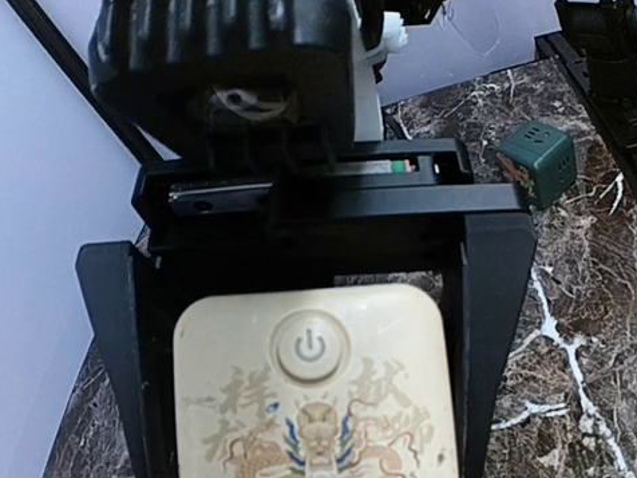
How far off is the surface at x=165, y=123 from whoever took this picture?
74 mm
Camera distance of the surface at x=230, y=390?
84 mm
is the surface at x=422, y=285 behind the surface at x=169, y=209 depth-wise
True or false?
True
